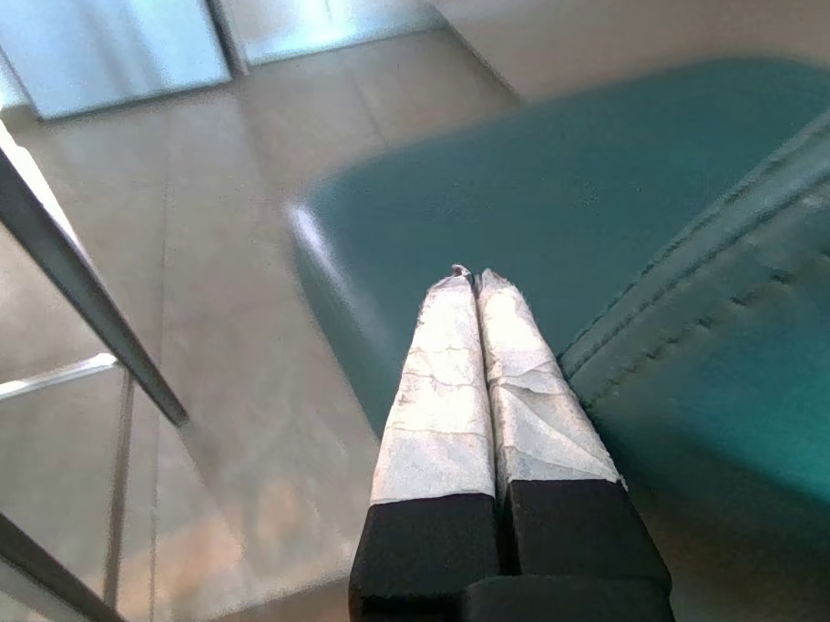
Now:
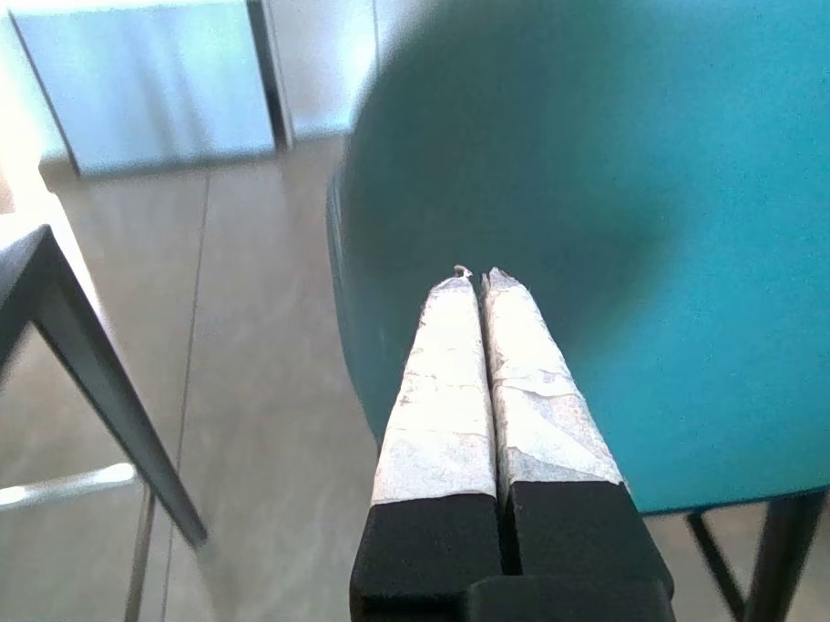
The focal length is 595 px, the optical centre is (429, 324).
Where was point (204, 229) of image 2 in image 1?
[167, 159]
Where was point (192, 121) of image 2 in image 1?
[142, 56]
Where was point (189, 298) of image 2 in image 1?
[157, 223]
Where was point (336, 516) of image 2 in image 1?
[301, 390]
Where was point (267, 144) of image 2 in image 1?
[221, 73]
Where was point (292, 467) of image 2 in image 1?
[261, 355]
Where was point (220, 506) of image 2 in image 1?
[198, 393]
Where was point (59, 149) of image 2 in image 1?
[18, 98]
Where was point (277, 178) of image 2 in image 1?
[234, 106]
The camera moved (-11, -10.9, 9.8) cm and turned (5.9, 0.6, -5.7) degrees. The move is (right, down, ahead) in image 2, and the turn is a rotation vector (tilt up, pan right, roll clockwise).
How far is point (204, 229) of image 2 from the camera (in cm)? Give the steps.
Same point in image 1: (167, 159)
Lens distortion: small
Without the rotation = (167, 159) rotated by (-5.9, -0.6, 5.7) degrees = (181, 198)
Disparity in y = 198 - 229 = -31 px
Pixels from centre = 198 - 324 = -126 px
Depth = (focal length * move down - pixels from centre * move ahead) / disparity = (595 * (-10.9) - (-126) * 9.8) / (-31) = (-6485.5 - (-1234.8)) / (-31) = -5250.7 / (-31) = 169.4 cm
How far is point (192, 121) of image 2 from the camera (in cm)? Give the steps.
Same point in image 1: (142, 56)
Lens distortion: small
Without the rotation = (142, 56) rotated by (-5.9, -0.6, 5.7) degrees = (171, 100)
Disparity in x = 171 - 192 = -21 px
Pixels from centre = 171 - 429 = -258 px
Depth = (focal length * move right - pixels from centre * move ahead) / disparity = (595 * (-11) - (-258) * 9.8) / (-21) = (-6545 - (-2528.4)) / (-21) = -4016.6 / (-21) = 191.3 cm
